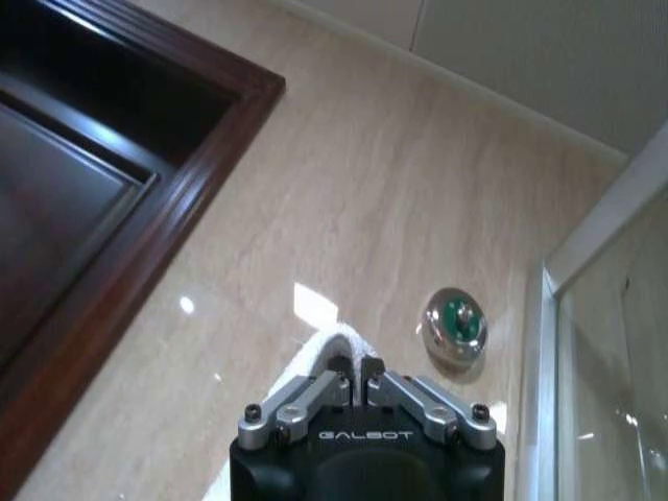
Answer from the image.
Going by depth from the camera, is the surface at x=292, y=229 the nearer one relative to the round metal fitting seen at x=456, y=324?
No.

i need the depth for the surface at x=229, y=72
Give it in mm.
672 millimeters.

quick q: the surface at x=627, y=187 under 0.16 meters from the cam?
No.

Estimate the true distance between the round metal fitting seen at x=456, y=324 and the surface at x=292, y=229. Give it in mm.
266 millimeters.

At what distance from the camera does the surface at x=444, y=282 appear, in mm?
533 millimeters.

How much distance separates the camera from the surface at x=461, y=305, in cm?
47.2 centimeters.

